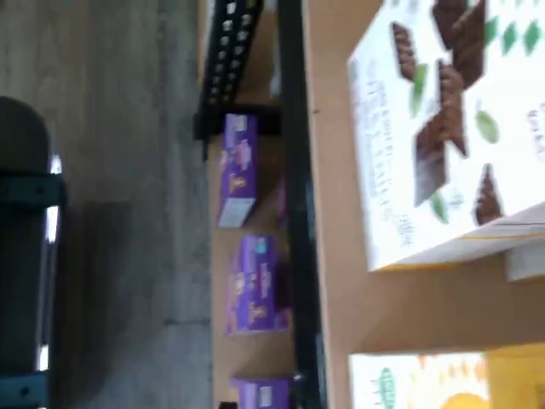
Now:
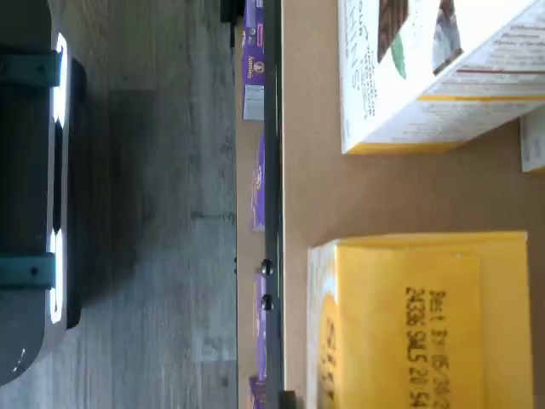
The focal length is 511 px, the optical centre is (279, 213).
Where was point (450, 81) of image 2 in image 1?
[486, 229]
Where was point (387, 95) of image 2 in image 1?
[426, 233]
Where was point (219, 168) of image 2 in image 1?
[192, 274]
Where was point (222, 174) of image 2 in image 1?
[195, 279]
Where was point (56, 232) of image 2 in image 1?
[42, 347]
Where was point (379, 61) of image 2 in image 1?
[416, 206]
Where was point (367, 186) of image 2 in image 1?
[392, 298]
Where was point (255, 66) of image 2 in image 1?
[237, 181]
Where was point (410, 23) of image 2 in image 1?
[451, 187]
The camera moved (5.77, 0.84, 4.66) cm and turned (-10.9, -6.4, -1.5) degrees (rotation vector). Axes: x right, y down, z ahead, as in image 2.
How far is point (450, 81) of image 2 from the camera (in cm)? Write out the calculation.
Match in image 1: (486, 229)
Lens distortion: small
Without the rotation = (486, 229) rotated by (10.9, 6.4, 1.5) degrees = (560, 136)
Disparity in x = 560 - 450 = 110 px
Pixels from centre = 560 - 279 = 281 px
Depth = (focal length * move right - pixels from centre * move ahead) / disparity = (511 * 5.77 - 281 * 4.66) / 110 = (2948.47 - 1309.46) / 110 = 1639.01 / 110 = 14.9 cm
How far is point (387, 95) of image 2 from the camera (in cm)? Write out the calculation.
Match in image 1: (426, 233)
Lens distortion: small
Without the rotation = (426, 233) rotated by (10.9, 6.4, 1.5) degrees = (493, 139)
Disparity in x = 493 - 387 = 106 px
Pixels from centre = 493 - 279 = 214 px
Depth = (focal length * move right - pixels from centre * move ahead) / disparity = (511 * 5.77 - 214 * 4.66) / 106 = (2948.47 - 997.24) / 106 = 1951.23 / 106 = 18.4 cm
